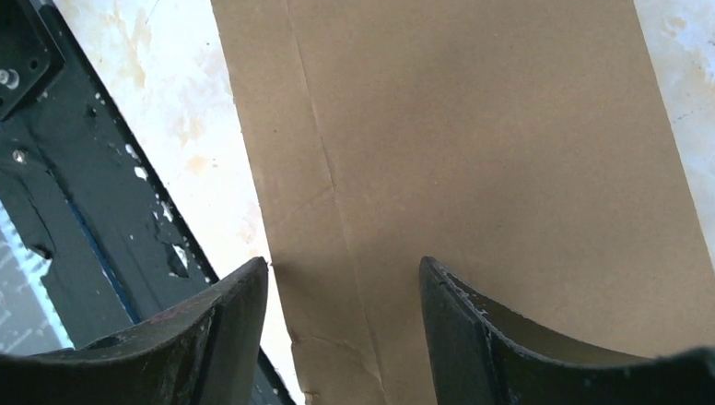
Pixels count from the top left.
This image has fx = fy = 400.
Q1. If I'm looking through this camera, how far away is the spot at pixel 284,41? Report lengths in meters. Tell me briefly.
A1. Measured from the camera, the spot at pixel 284,41 is 0.17 meters away.

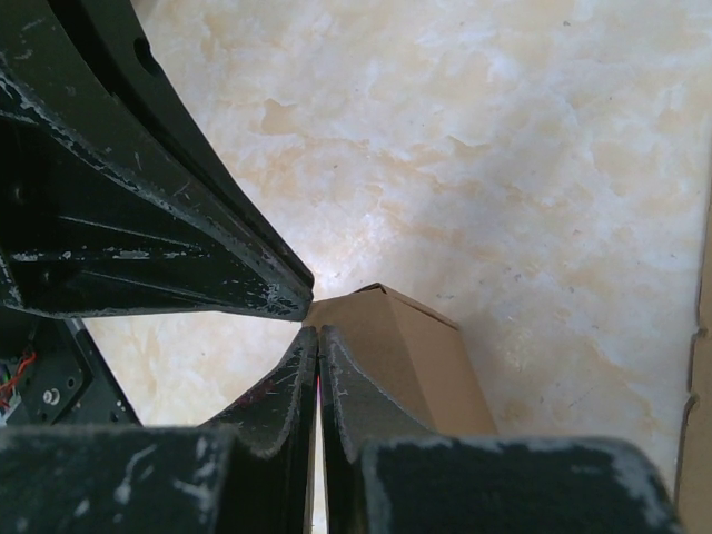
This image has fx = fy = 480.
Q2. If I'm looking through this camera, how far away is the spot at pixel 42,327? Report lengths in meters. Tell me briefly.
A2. Measured from the camera, the spot at pixel 42,327 is 0.41 meters away.

